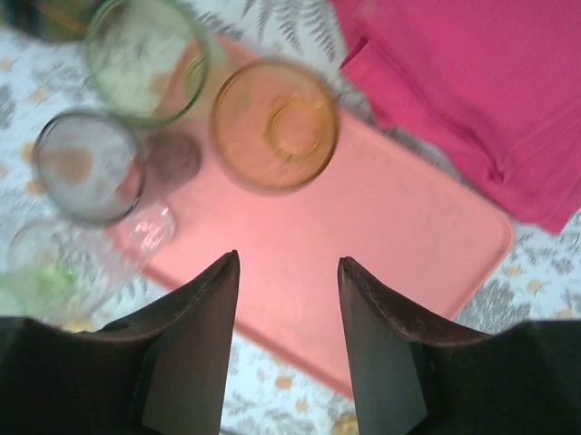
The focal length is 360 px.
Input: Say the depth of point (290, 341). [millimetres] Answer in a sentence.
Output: The camera is 416 mm from point (290, 341).
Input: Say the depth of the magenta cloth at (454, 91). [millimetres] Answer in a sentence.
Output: The camera is 310 mm from the magenta cloth at (454, 91).
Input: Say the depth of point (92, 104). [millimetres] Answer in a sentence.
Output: The camera is 383 mm from point (92, 104).
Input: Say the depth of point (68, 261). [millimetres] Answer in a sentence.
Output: The camera is 431 mm from point (68, 261).
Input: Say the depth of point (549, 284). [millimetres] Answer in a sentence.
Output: The camera is 368 mm from point (549, 284).
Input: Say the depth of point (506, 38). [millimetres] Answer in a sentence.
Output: The camera is 294 mm from point (506, 38).
